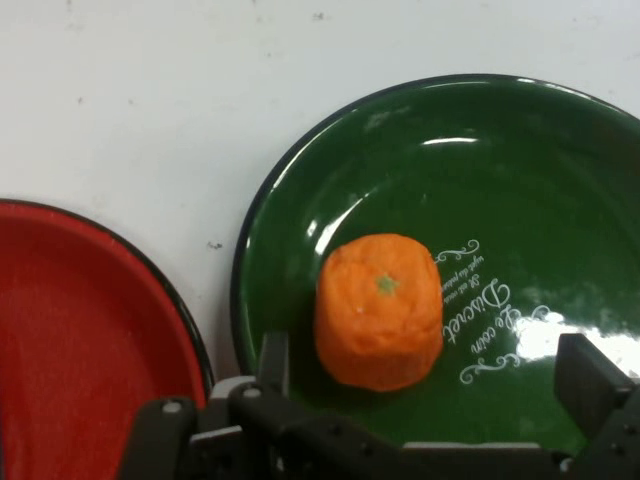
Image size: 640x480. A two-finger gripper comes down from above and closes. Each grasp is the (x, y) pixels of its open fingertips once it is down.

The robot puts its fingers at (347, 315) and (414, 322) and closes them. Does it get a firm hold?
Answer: No

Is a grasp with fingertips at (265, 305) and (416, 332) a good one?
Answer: No

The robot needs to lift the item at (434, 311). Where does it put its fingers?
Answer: [[296, 310], [466, 331]]

